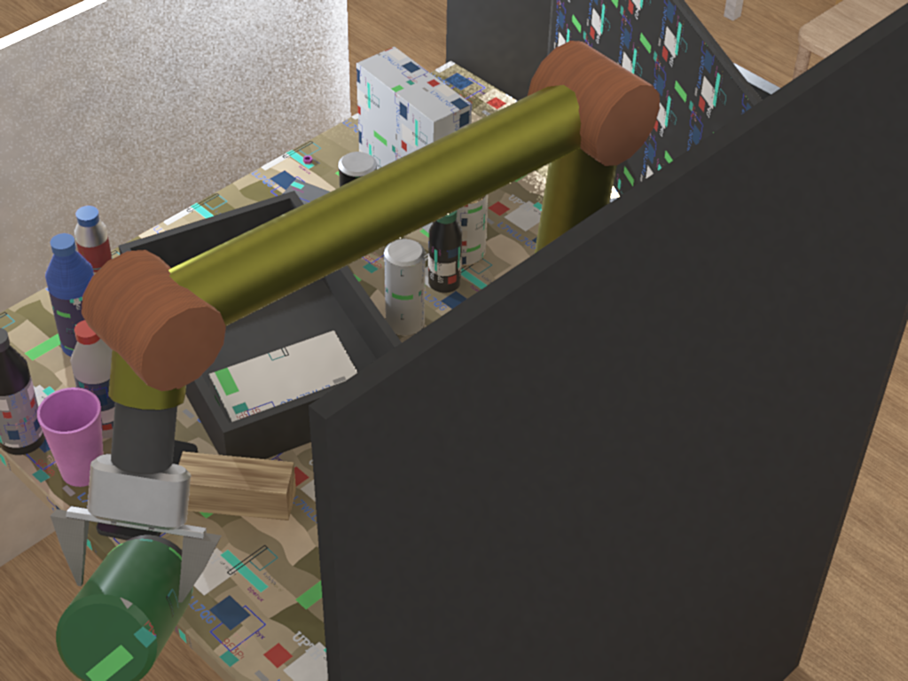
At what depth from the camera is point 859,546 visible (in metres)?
2.915

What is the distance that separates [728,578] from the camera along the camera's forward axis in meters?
2.155

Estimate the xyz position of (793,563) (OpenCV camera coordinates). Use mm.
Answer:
(515, 339, 2353)

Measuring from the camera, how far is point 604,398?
5.048 feet

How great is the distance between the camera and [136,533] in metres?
1.841

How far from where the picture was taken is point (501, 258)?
2.209 m

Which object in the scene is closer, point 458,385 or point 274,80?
point 458,385

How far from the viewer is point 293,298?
2.139 m

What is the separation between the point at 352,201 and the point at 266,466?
0.584 meters

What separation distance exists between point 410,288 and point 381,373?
31.99 inches

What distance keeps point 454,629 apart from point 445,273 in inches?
26.76

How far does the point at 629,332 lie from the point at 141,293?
0.477m

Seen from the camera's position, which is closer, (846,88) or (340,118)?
(846,88)

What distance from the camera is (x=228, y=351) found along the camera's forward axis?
206.4 centimetres

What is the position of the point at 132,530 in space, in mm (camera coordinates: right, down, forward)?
(-382, 226, 1843)

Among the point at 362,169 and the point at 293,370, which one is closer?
the point at 293,370

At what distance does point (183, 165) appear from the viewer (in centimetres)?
263.7

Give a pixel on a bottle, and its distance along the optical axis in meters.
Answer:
[445,254], 2.105 meters
